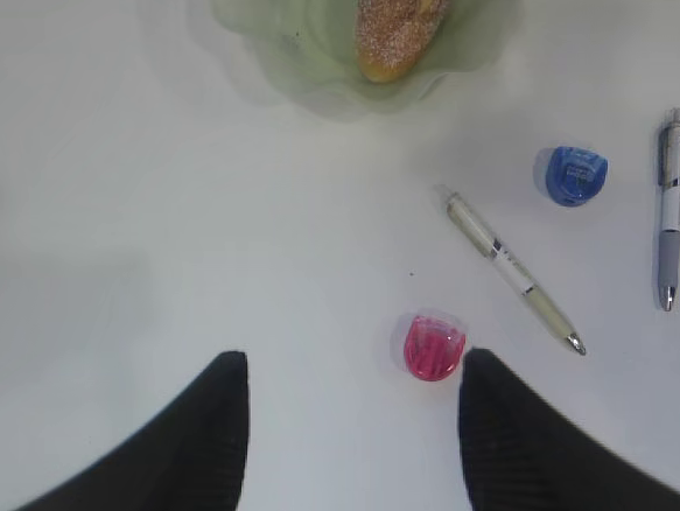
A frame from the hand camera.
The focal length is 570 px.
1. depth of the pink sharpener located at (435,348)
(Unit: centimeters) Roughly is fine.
38
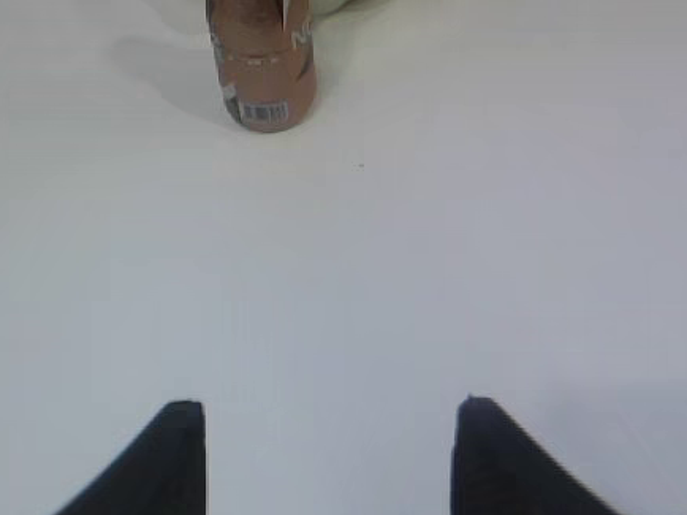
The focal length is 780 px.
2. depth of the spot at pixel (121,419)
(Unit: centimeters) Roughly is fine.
36
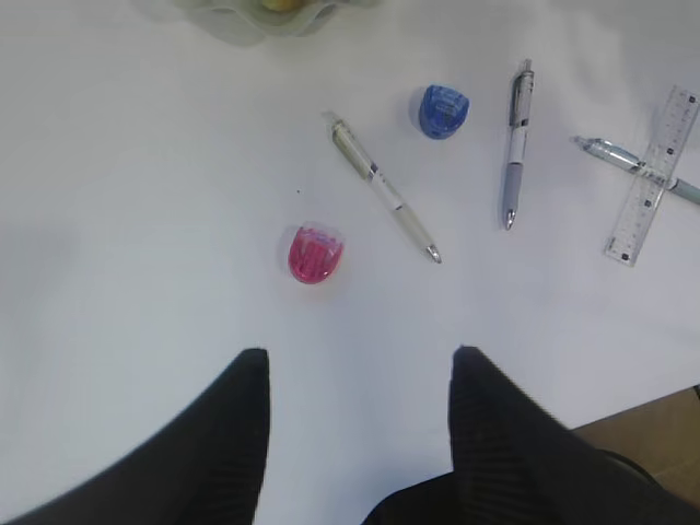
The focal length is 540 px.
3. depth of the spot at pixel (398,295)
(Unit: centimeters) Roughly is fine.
42
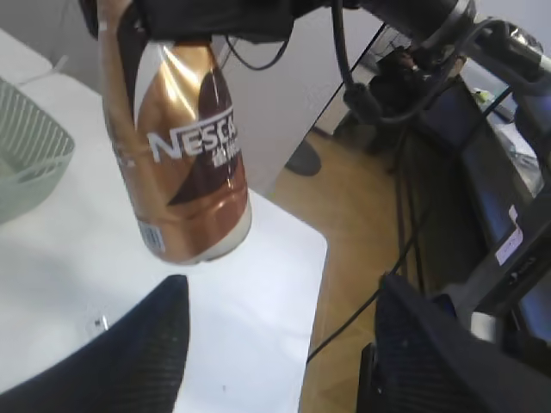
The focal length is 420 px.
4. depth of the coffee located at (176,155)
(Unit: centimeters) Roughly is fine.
19
